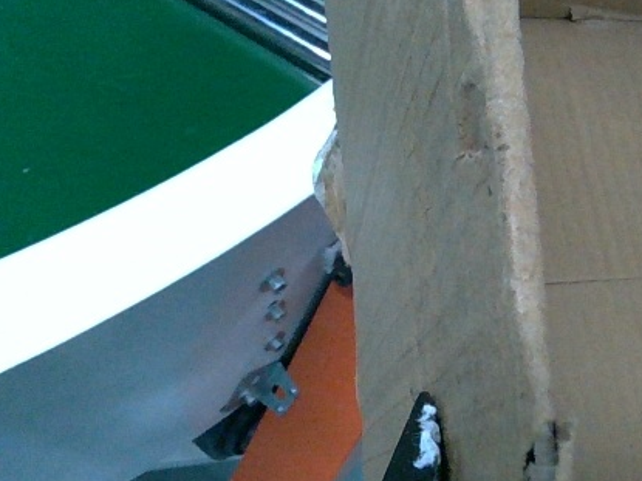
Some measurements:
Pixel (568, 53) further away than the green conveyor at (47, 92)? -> nope
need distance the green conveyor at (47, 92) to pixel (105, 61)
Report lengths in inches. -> Somewhere around 2.0 in.
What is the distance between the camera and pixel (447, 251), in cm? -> It's roughly 8.5 cm from the lens.
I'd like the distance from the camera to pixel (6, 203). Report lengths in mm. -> 454 mm, roughly.
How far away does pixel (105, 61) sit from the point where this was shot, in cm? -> About 52.8 cm from the camera.
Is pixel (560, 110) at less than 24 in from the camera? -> yep
